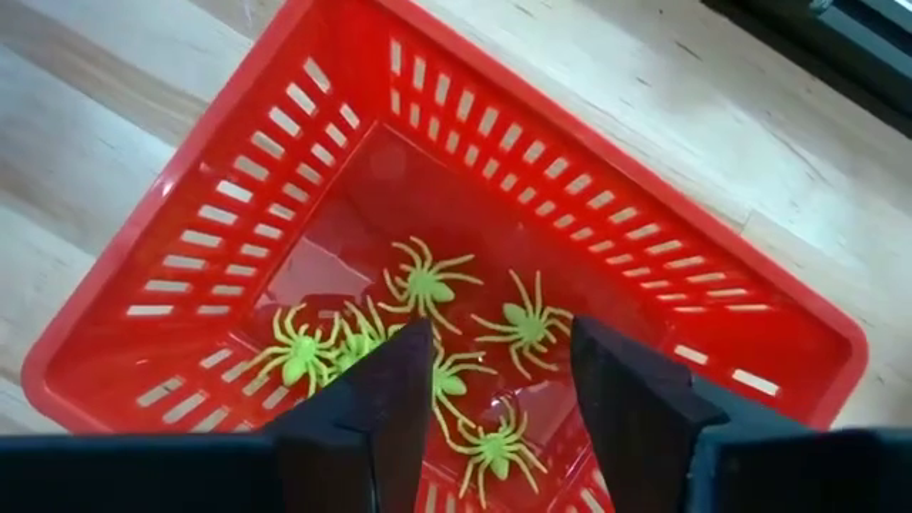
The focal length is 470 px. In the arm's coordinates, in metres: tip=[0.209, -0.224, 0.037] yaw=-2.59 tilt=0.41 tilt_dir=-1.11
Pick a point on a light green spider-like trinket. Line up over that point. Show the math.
Light green spider-like trinket: pixel (448, 385)
Where the gripper would land: (492, 319)
Offset right in the picture: about -0.015 m
Offset up in the picture: about -0.022 m
Picture right, in the arm's axes = (cos(yaw), sin(yaw)) = (cos(-2.59), sin(-2.59)) = (-0.852, -0.524)
Picture up, in the arm's axes = (-sin(yaw), cos(yaw)) = (0.524, -0.852)
Move = offset right * picture right + offset up * picture up = -0.015 * (-0.852, -0.524) + (-0.022) * (0.524, -0.852) = (0.001, 0.027) m
Target = tip + move = (0.209, -0.224) + (0.001, 0.027) = (0.210, -0.197) m
Length of the move = sqrt(0.001^2 + 0.027^2) = 0.027 m
Lined up before moving (within 0.02 m)? 0.027 >= 0.02, so no
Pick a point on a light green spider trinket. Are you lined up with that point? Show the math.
Light green spider trinket: pixel (499, 449)
Where the gripper would land: (492, 319)
Offset right in the picture: about 0.002 m
Offset up in the picture: about -0.044 m
Picture right, in the arm's axes = (cos(yaw), sin(yaw)) = (cos(-2.59), sin(-2.59)) = (-0.852, -0.524)
Picture up, in the arm's axes = (-sin(yaw), cos(yaw)) = (0.524, -0.852)
Move = offset right * picture right + offset up * picture up = 0.002 * (-0.852, -0.524) + (-0.044) * (0.524, -0.852) = (-0.025, 0.036) m
Target = tip + move = (0.209, -0.224) + (-0.025, 0.036) = (0.184, -0.188) m
Length of the move = sqrt((-0.025)^2 + 0.036^2) = 0.044 m
Lined up (within 0.02 m)? 0.044 >= 0.02, so no
